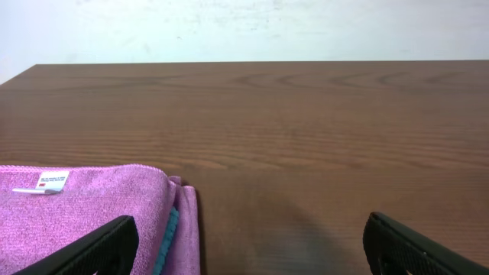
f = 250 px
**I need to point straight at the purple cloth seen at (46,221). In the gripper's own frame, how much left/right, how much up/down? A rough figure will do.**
Go 14 cm to the left and 6 cm down.

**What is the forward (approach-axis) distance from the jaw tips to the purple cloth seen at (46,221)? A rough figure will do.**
It's 6 cm.

